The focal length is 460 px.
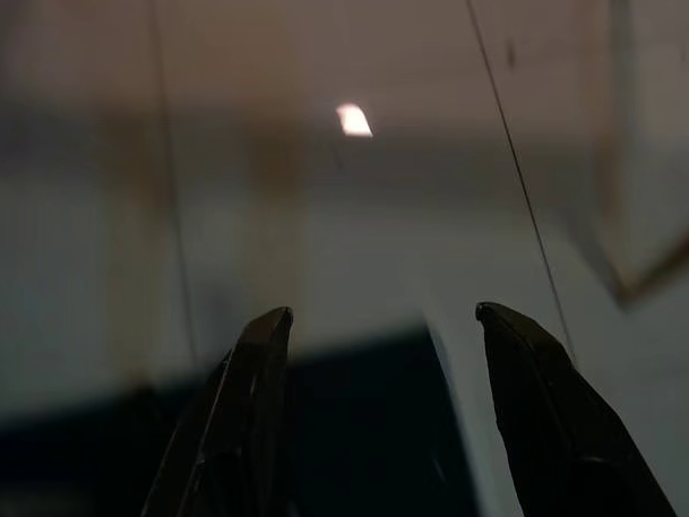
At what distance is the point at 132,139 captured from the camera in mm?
844

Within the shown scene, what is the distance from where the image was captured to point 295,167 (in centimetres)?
83.3

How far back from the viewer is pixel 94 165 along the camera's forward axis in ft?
2.74

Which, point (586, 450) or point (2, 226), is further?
point (2, 226)

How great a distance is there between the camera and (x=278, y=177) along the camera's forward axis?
828mm

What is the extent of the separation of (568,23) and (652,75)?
20.1 centimetres

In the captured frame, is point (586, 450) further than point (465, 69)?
No

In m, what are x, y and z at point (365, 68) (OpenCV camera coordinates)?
(0.043, -0.373, 0.896)

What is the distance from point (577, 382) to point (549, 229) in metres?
0.81

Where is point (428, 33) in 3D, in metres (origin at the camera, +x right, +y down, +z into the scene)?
(0.172, -0.460, 0.930)

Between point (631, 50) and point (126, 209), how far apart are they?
1.05 metres

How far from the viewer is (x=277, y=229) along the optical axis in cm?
80.4

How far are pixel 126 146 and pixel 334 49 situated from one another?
0.44 metres

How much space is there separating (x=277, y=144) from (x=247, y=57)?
0.20 metres

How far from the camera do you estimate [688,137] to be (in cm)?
87.6

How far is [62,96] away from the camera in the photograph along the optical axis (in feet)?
2.82

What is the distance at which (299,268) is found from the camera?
2.565 ft

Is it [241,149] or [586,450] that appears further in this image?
[241,149]

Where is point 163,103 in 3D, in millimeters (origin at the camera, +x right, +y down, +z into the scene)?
(-339, -290, 859)

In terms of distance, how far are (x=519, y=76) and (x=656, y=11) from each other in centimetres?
37.8

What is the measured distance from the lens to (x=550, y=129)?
0.87m
